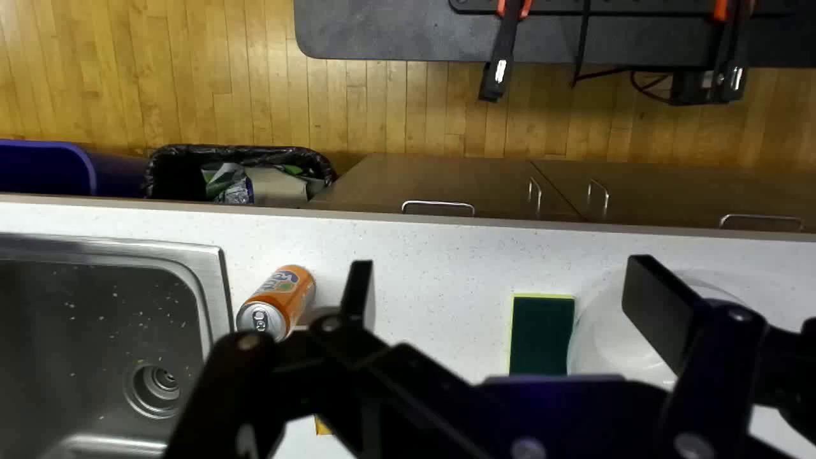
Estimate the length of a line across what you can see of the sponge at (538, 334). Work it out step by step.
Actual span ≈ 6.9 cm
Edge pixels: (512, 333), (569, 336)
Span in pixels = sqrt((569 - 512)^2 + (336 - 333)^2) = 57 px
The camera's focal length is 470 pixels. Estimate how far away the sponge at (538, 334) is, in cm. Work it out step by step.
Distance from the camera = focal length * actual span / span in pixels = 470 * 6.9 / 57 = 56.9 cm
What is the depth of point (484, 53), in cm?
48.5
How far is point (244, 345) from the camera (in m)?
0.107
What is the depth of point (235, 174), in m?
0.990
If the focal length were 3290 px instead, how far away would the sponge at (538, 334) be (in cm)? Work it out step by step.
Distance from the camera = focal length * actual span / span in pixels = 3290 * 6.9 / 57 = 398.3 cm
